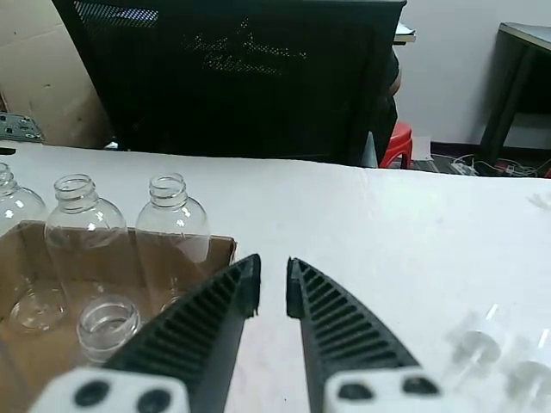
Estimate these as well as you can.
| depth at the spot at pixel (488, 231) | 386 mm. |
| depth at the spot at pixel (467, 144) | 2498 mm. |
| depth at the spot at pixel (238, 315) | 116 mm. |
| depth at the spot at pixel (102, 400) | 68 mm. |
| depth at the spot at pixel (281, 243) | 353 mm. |
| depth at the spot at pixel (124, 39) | 565 mm. |
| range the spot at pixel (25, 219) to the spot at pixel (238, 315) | 168 mm. |
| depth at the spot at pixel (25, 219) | 218 mm. |
